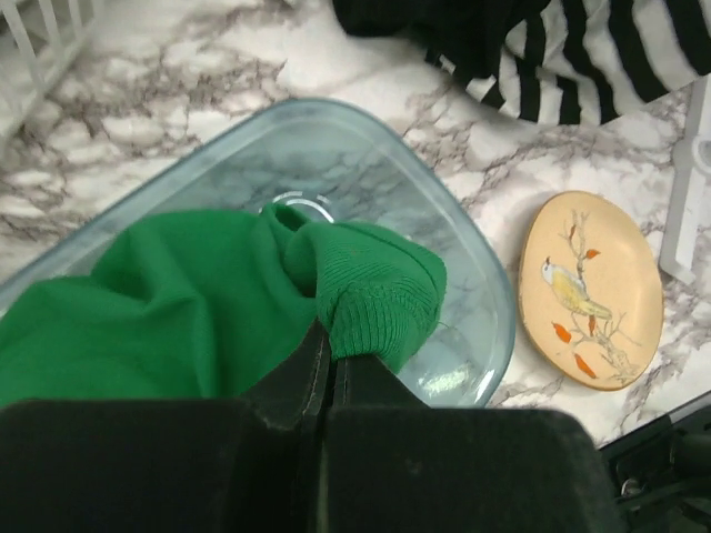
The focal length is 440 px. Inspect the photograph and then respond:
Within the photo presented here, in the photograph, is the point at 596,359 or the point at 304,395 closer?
the point at 304,395

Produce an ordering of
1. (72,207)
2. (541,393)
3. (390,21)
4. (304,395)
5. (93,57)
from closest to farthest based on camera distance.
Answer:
1. (304,395)
2. (72,207)
3. (93,57)
4. (390,21)
5. (541,393)

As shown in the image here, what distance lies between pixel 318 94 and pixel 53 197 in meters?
0.221

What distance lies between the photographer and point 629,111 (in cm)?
36.9

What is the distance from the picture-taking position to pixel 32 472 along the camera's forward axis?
3.1cm

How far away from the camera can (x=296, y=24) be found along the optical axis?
386 mm

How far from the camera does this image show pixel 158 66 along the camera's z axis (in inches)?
13.16

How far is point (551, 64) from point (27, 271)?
0.451 m

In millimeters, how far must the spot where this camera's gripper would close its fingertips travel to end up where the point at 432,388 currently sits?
219

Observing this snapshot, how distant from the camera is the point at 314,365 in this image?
98 mm

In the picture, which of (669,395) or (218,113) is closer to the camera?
(218,113)

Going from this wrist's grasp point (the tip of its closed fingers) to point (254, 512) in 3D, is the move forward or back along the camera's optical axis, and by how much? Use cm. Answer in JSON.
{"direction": "back", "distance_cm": 10.3}

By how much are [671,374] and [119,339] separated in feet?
1.856

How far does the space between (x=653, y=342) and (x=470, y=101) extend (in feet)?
1.048

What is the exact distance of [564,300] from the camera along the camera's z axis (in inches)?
17.40

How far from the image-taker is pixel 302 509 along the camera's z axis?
2.61 inches

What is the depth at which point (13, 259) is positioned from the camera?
0.279 metres

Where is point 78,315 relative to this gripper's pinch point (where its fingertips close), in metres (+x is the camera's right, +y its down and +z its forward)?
(-0.136, 0.004, 0.070)

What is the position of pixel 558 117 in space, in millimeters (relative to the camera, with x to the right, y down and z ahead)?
(187, -145, 404)

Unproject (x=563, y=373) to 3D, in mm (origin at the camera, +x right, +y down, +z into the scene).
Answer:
(208, 103, 437)

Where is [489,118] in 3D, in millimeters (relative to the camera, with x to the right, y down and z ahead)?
(138, -161, 455)

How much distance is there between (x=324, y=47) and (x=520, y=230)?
26.0 cm

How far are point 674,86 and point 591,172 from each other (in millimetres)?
167

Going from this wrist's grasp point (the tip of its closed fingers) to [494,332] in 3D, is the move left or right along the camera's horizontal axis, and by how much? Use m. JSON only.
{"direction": "right", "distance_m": 0.109}

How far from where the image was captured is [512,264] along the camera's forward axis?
0.435 meters

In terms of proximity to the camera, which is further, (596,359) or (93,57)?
(596,359)

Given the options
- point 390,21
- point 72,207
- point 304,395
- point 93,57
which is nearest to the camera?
point 304,395
